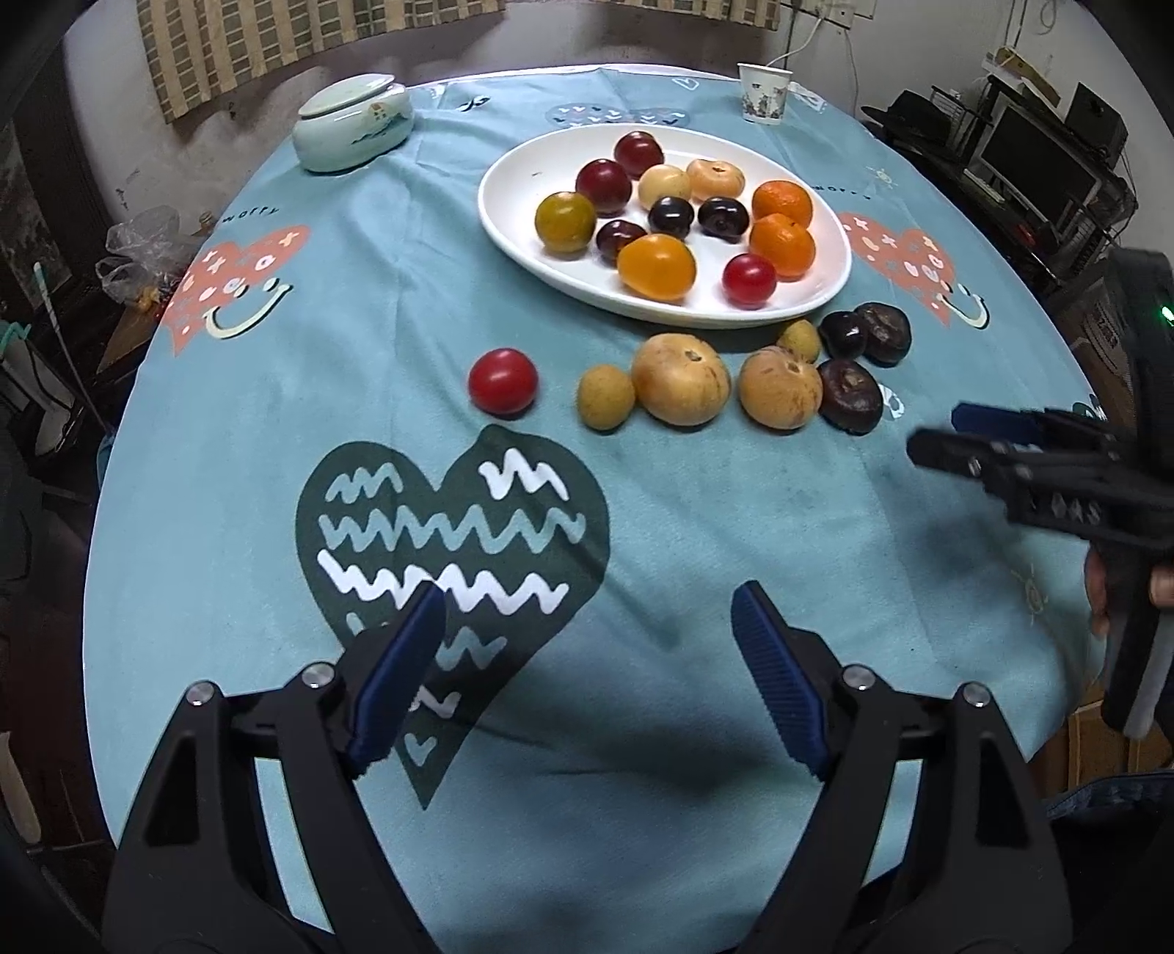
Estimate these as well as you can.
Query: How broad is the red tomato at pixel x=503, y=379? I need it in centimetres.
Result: 3.1 cm
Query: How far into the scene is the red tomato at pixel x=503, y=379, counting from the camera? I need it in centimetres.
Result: 19.2 cm
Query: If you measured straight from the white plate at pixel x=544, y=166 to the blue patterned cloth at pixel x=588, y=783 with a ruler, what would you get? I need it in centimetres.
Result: 38.7 cm
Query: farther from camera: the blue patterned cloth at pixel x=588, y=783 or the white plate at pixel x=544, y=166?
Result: the white plate
